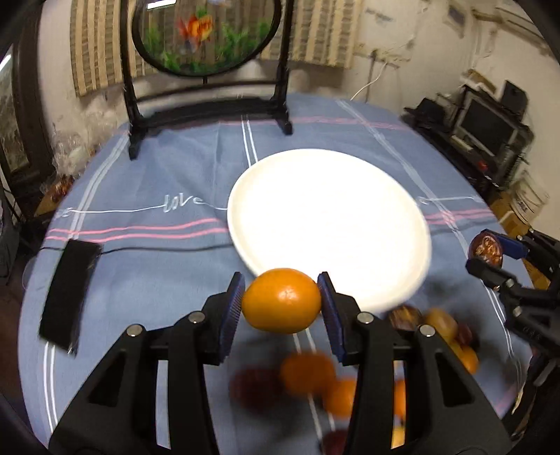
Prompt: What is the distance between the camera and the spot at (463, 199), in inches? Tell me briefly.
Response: Somewhere near 13.3in.

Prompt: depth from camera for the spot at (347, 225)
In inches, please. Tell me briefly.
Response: 10.6in.

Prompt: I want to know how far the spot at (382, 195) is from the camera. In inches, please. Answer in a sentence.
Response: The spot at (382, 195) sits about 12.0in away.

